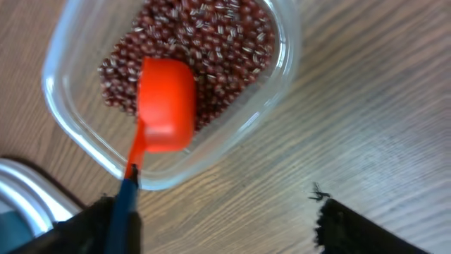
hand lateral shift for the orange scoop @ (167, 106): left 34 millimetres
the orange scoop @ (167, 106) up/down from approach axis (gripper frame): up 24 millimetres
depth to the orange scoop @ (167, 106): 139 millimetres
